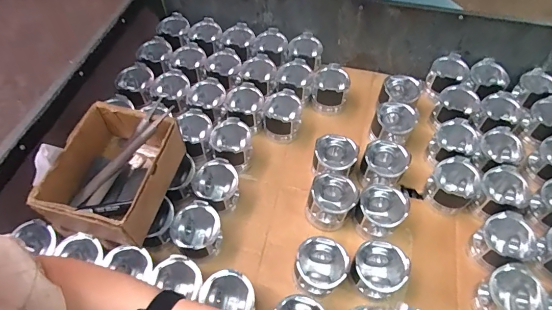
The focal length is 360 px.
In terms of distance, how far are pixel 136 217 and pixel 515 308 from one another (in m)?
0.60

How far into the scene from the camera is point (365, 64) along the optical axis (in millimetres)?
925

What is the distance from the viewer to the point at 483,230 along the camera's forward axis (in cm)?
61.4

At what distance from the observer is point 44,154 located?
0.52m

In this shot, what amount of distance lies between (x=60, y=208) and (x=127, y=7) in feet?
1.66

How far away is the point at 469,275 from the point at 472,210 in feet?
0.42

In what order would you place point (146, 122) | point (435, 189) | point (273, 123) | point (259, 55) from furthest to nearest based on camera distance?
point (259, 55) → point (273, 123) → point (435, 189) → point (146, 122)

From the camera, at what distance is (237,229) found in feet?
2.27

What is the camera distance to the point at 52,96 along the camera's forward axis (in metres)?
0.64

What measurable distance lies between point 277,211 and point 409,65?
0.51 metres

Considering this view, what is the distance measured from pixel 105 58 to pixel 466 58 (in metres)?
0.78

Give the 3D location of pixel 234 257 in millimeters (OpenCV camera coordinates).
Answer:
(-76, 188, 670)

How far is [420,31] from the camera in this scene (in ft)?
2.65

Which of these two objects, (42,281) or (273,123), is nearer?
(42,281)

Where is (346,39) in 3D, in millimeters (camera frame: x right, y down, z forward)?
(166, -275, 862)

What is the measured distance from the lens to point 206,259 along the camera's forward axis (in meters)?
0.65

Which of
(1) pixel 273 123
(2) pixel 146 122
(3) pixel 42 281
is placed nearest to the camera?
(3) pixel 42 281

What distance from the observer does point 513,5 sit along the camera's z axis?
187.1 cm

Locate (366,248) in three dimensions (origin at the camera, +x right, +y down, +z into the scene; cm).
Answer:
(14.9, 15.5, 60.1)

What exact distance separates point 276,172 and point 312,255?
215 mm

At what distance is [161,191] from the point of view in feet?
2.00

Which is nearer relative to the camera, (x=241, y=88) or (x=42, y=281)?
(x=42, y=281)

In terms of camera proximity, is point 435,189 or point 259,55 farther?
point 259,55
